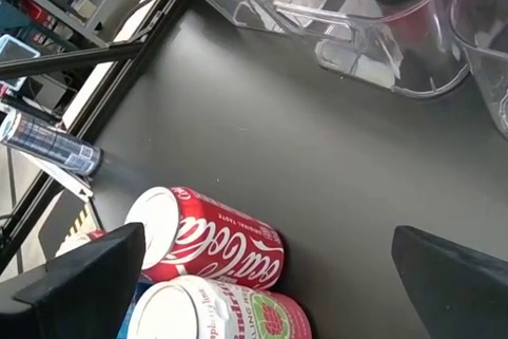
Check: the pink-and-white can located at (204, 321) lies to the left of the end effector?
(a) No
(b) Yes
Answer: b
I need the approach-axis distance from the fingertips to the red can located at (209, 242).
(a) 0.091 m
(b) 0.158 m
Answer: a
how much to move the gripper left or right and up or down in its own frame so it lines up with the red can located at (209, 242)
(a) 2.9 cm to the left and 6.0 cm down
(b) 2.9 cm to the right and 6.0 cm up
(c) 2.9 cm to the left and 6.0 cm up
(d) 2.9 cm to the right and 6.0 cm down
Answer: a
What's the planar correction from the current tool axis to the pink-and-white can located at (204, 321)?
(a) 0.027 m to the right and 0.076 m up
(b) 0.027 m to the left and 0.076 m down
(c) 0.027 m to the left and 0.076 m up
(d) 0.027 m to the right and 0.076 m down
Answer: b
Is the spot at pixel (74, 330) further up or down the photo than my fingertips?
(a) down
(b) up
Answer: a
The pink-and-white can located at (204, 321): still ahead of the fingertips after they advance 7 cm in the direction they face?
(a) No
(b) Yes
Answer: a
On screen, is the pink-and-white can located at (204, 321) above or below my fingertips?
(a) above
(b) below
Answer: b
